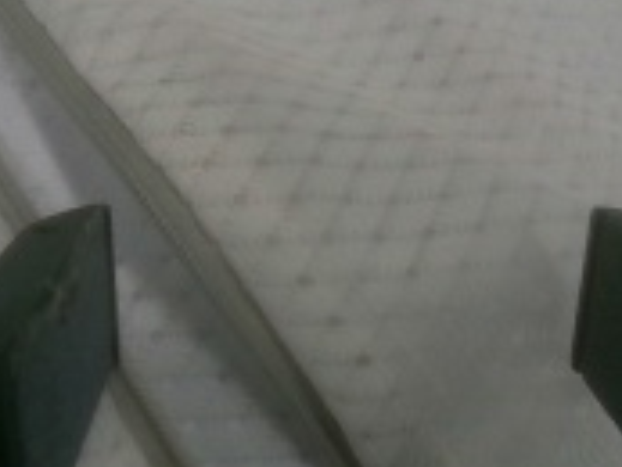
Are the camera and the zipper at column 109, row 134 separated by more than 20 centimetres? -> No.
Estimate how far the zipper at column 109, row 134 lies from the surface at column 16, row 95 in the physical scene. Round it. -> Going straight from the surface at column 16, row 95 to the zipper at column 109, row 134 covers 2 centimetres.
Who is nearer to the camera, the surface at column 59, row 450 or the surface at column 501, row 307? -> Looking at the surface at column 59, row 450 and the surface at column 501, row 307, what sits nearer the lens is the surface at column 59, row 450.
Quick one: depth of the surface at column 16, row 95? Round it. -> From where the picture was taken, the surface at column 16, row 95 is about 14 centimetres away.
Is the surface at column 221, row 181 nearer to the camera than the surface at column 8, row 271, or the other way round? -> For the surface at column 8, row 271 versus the surface at column 221, row 181, closer to the camera is the surface at column 8, row 271.
